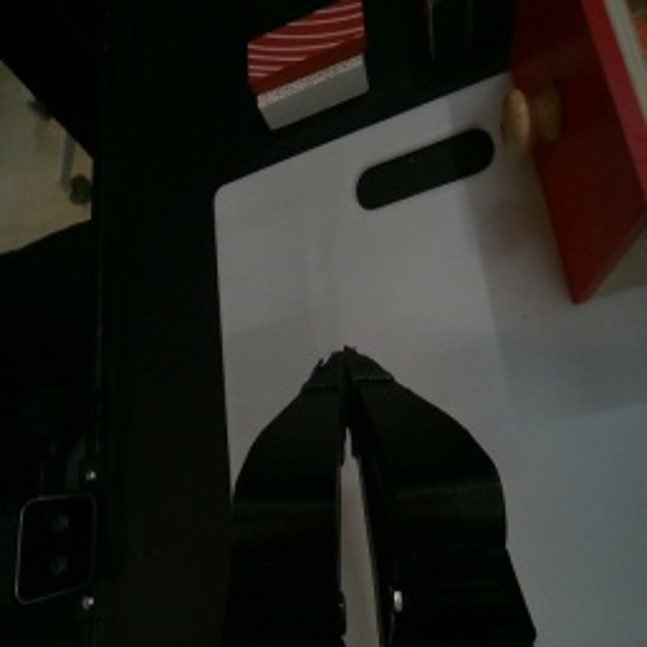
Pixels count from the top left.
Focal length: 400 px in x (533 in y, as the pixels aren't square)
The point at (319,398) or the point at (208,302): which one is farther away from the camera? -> The point at (208,302)
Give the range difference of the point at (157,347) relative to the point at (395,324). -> 1.9 inches
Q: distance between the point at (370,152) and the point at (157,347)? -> 6.8 inches
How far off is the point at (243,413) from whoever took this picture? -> 9.7 inches
